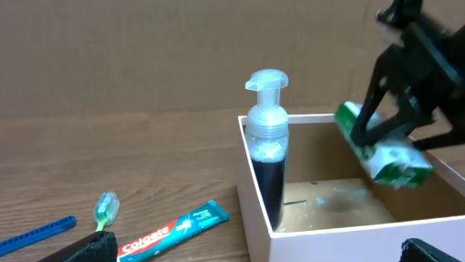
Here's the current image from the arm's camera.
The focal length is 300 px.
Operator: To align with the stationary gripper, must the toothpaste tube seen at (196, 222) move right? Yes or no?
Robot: yes
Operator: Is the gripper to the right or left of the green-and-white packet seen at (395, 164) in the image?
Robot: left
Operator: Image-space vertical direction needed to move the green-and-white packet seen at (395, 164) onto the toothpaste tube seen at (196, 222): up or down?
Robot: down
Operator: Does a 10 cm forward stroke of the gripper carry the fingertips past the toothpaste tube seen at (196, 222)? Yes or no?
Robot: no
